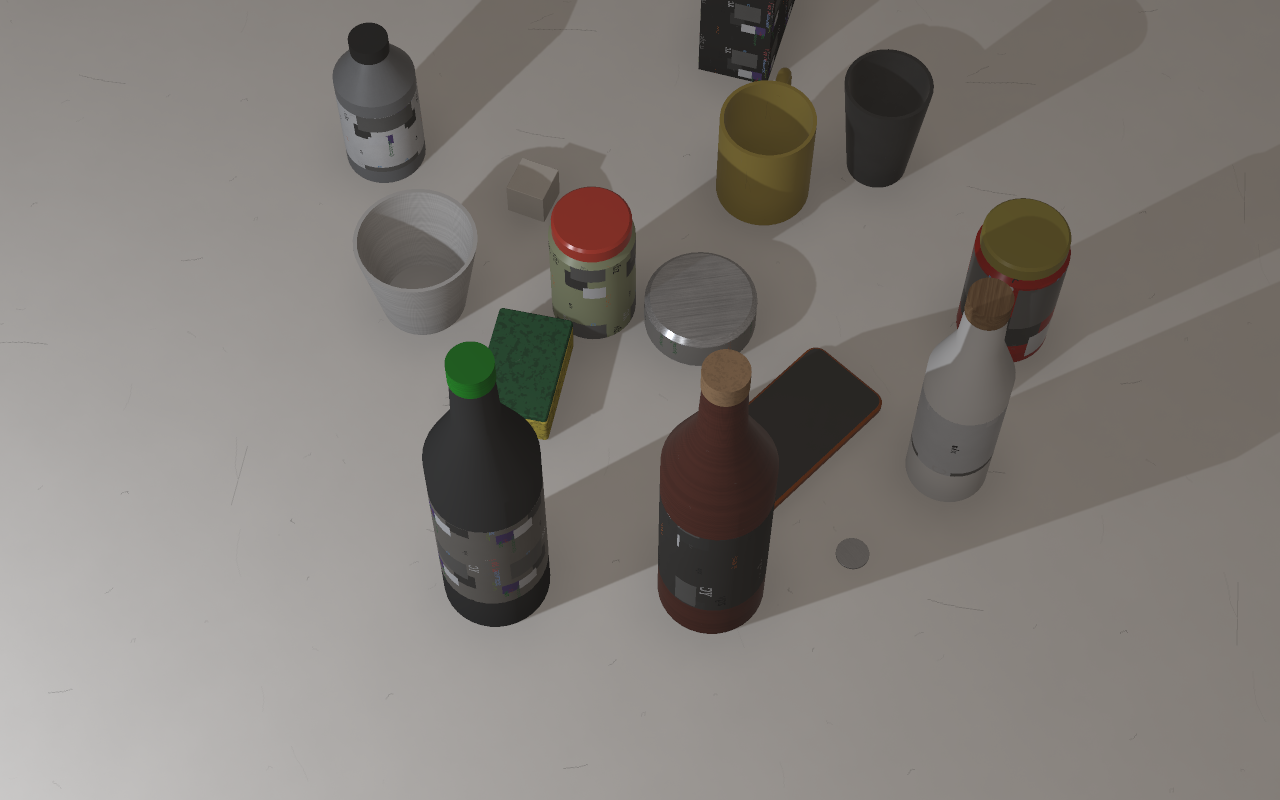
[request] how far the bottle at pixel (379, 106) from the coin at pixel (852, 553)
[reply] ~1.6 feet
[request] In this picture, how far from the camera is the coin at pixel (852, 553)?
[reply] ~5.1 feet
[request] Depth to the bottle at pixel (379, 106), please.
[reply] ~5.4 feet
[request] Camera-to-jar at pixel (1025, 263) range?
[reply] ~5.0 feet
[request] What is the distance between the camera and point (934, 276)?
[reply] ~5.5 feet
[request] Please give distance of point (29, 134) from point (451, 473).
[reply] ~2.0 feet
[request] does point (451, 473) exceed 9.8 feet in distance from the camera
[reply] no
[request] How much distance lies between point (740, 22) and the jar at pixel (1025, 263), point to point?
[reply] ~1.1 feet
